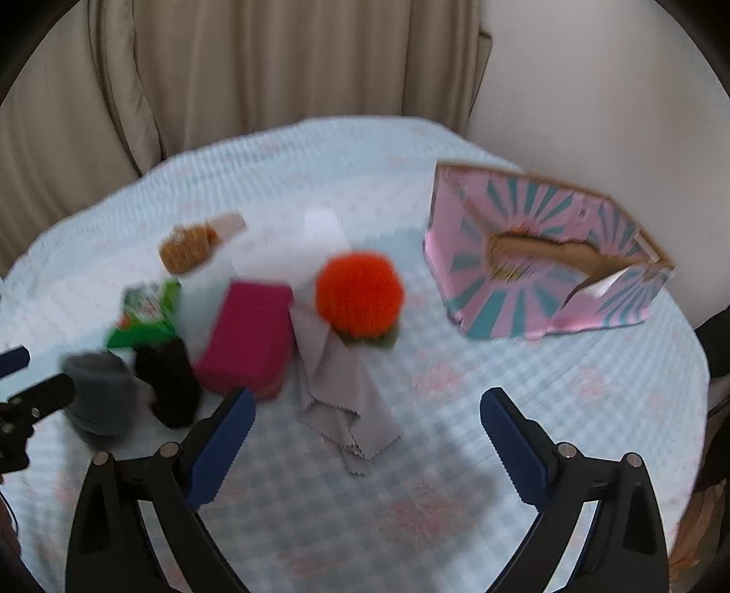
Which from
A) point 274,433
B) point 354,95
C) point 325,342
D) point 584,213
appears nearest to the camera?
point 274,433

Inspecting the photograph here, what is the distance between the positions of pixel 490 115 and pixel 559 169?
0.307m

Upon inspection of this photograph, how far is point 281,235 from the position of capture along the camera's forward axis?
338mm

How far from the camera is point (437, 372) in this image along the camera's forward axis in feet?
0.727

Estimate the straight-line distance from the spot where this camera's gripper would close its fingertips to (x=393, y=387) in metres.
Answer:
0.089

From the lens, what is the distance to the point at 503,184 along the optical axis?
282mm

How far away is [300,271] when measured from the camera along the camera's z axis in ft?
0.964

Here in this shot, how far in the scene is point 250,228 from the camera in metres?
0.351

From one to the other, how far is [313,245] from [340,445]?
22.6 cm

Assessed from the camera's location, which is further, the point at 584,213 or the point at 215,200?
the point at 215,200

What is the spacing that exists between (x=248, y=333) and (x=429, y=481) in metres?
0.170

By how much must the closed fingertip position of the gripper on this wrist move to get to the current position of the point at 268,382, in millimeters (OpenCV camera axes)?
(-68, 12, 55)

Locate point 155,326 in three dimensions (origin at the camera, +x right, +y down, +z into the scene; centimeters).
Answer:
(-18.0, 1.1, 19.2)

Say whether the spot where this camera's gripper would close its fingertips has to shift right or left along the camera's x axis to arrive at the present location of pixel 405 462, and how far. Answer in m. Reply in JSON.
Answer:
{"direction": "right", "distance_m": 0.028}

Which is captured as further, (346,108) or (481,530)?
(346,108)

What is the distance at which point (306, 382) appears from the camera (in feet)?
0.692

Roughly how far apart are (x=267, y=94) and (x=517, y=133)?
0.746 meters

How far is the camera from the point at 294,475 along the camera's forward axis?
16.5cm

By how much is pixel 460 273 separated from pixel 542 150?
0.709 meters

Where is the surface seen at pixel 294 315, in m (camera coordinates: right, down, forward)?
(-0.057, 0.002, 0.223)

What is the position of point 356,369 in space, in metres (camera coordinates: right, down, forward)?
(-0.007, 0.044, 0.218)

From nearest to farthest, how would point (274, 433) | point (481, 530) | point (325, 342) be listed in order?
point (481, 530)
point (274, 433)
point (325, 342)

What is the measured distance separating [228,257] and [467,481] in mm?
338

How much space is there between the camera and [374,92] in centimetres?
66.9

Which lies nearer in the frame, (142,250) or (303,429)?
(303,429)

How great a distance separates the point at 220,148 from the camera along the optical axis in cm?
48.4

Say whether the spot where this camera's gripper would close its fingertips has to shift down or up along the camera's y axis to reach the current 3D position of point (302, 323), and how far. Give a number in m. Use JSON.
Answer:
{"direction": "up", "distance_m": 0.028}
